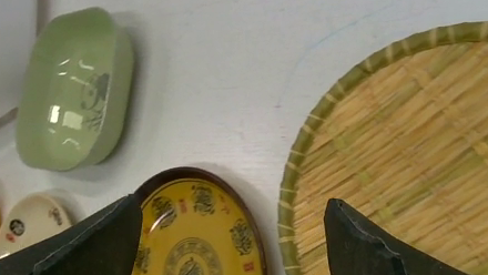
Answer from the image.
* **the green plate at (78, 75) offset from fingertips along pointing direction:** 24.9 centimeters
* **the green plate lateral position vs fingertips:** left 16.3 centimeters
